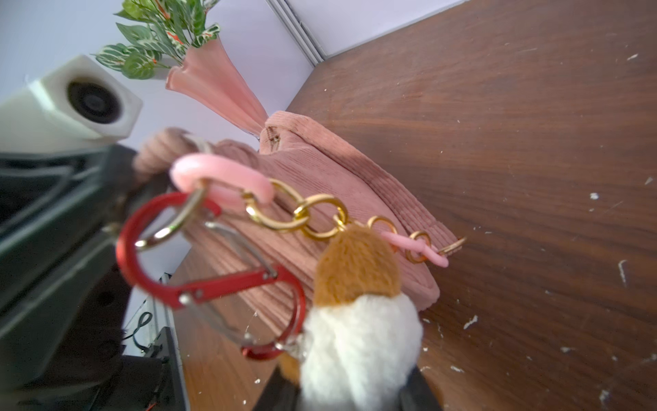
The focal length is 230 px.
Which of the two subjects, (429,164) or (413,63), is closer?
(429,164)

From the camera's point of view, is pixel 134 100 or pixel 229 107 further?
pixel 229 107

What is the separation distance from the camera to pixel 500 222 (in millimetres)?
195

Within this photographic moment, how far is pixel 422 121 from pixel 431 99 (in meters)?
0.040

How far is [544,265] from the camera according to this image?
0.163m

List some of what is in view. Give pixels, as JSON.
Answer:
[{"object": "decoration", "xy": [358, 321]}, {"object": "salmon-pink ribbed bag", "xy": [320, 168]}, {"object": "red carabiner", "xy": [213, 284]}]

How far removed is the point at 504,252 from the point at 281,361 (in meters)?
0.185

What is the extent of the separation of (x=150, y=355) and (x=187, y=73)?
50.5cm

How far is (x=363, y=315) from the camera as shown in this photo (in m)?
0.067

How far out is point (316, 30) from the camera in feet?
2.212

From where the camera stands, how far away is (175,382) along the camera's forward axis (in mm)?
351

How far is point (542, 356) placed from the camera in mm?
142

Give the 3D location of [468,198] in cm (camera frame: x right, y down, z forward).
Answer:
(12.5, -0.7, 22.3)

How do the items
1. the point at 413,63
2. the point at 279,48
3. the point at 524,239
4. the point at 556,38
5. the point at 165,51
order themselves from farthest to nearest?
the point at 279,48
the point at 165,51
the point at 413,63
the point at 556,38
the point at 524,239

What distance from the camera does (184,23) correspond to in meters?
0.433

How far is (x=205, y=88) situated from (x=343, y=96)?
29.8cm

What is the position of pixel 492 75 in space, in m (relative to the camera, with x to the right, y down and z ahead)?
(0.188, -0.152, 0.283)

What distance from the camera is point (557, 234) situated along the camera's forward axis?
16.6 cm
